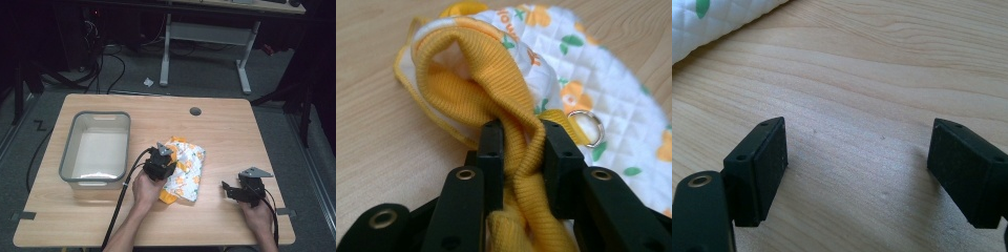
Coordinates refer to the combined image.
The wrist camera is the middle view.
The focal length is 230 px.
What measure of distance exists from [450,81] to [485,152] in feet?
0.119

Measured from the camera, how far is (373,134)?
0.458ft

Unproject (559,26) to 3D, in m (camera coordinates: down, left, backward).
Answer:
(-0.068, -0.037, -0.156)

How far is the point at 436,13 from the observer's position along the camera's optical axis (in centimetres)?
20.4

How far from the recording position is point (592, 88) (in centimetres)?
13.5

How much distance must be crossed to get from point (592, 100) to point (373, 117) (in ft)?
0.451

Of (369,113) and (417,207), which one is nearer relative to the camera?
(417,207)

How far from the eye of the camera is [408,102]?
0.506 feet

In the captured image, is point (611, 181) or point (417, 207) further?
point (417, 207)

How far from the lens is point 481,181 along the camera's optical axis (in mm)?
67

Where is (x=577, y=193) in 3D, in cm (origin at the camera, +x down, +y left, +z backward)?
(2.3, -2.4, -7.6)

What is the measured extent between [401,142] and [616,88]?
0.430 feet

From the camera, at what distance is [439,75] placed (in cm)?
9.3

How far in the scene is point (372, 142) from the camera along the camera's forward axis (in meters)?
0.137

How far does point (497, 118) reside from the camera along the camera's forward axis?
3.98 inches

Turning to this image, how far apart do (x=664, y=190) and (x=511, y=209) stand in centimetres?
7.0

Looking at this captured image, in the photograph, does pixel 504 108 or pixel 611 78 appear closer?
pixel 504 108
